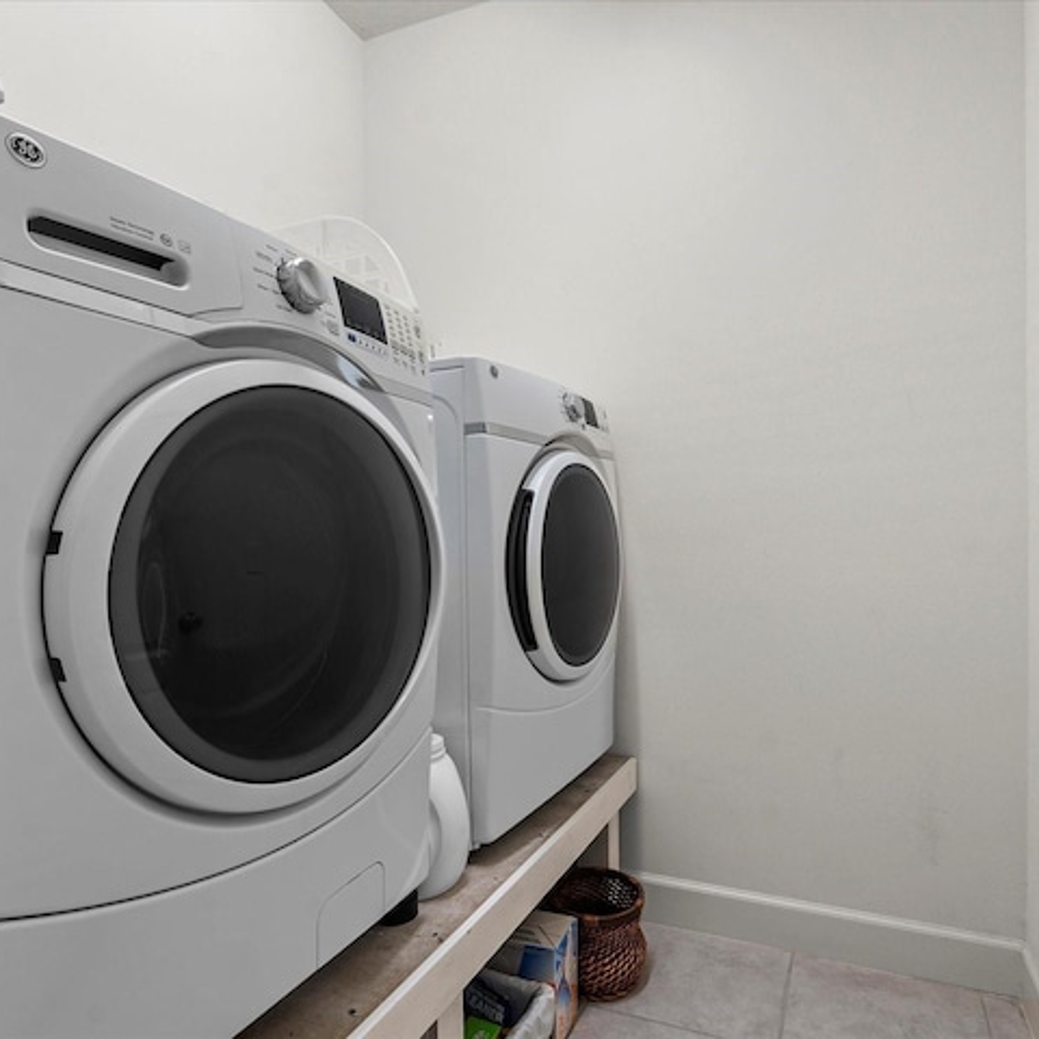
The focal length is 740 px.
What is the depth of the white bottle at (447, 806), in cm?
119.3
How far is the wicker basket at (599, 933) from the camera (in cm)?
157.1
